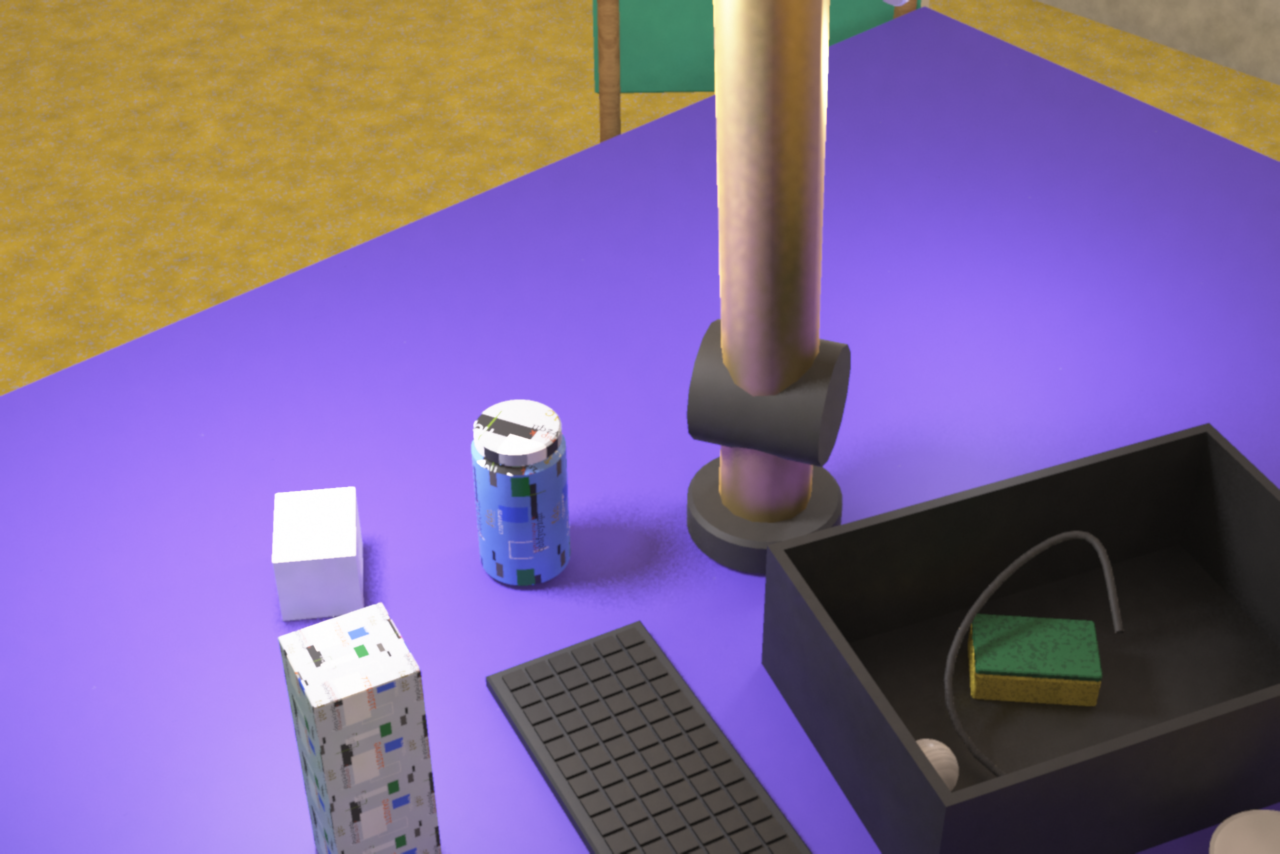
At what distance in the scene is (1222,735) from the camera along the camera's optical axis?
119.2 cm

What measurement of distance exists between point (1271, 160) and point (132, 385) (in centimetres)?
121.9

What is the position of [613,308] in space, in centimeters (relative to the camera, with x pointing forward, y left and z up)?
(175.9, 2.6, 11.5)

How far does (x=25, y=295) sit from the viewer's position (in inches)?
125.16

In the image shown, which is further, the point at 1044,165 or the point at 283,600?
the point at 1044,165

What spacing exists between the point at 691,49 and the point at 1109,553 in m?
1.12

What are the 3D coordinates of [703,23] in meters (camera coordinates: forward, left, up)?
(2.332, -0.082, 0.518)

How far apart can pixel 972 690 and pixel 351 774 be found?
478 millimetres

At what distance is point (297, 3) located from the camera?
161.55 inches

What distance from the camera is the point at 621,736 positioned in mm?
1306

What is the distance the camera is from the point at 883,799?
1212mm

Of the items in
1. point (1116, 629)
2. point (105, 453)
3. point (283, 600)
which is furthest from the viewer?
point (105, 453)

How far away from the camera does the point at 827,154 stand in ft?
6.53

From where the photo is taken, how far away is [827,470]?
4.967ft

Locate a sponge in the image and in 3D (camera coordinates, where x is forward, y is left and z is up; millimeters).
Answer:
[1034, 660], at (1333, -289, -171)

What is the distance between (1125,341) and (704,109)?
23.57 inches

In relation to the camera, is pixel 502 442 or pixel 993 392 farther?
pixel 993 392

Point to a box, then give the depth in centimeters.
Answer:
(362, 736), 110.9 centimeters

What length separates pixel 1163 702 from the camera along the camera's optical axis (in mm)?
1344
